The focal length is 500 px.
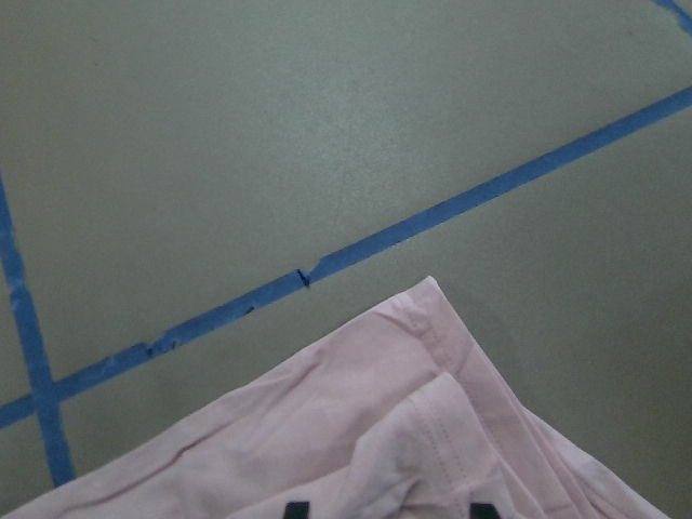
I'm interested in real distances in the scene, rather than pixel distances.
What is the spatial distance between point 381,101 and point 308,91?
4.2 cm

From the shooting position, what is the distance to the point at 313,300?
234 millimetres

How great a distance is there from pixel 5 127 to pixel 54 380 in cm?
15.9

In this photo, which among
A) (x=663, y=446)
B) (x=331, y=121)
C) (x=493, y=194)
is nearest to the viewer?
(x=663, y=446)

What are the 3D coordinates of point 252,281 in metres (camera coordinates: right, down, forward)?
(-0.045, 0.011, 0.239)

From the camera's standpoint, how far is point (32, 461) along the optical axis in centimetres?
21.0

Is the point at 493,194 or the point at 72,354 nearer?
the point at 72,354

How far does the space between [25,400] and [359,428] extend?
0.487 feet

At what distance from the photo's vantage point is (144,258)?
248 millimetres

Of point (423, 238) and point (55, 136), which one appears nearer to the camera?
point (423, 238)

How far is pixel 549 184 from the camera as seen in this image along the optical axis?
0.833 ft

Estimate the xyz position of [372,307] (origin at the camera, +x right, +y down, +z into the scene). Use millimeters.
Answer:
(12, 23, 229)

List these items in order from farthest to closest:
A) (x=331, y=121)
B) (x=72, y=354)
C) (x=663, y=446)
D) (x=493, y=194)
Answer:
(x=331, y=121)
(x=493, y=194)
(x=72, y=354)
(x=663, y=446)

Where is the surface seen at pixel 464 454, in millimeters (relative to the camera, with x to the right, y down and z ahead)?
(46, 77, 196)

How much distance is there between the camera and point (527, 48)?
292 mm

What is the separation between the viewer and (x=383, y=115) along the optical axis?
278 mm

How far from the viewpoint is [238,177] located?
265 millimetres

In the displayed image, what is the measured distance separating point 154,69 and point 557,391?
28.1 cm

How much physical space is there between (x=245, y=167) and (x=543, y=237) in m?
0.156

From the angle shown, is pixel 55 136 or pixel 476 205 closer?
pixel 476 205

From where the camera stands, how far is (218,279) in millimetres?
241

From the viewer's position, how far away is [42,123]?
11.31 inches

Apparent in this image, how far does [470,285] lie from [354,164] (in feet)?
0.290
